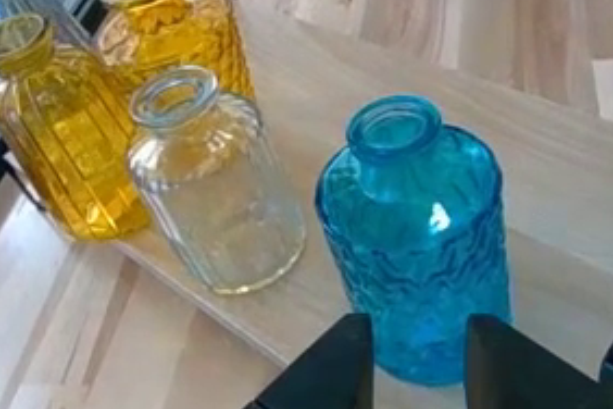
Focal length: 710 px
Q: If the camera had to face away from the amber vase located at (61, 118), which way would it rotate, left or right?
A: right
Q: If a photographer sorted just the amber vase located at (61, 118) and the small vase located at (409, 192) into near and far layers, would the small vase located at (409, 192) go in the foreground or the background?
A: the foreground
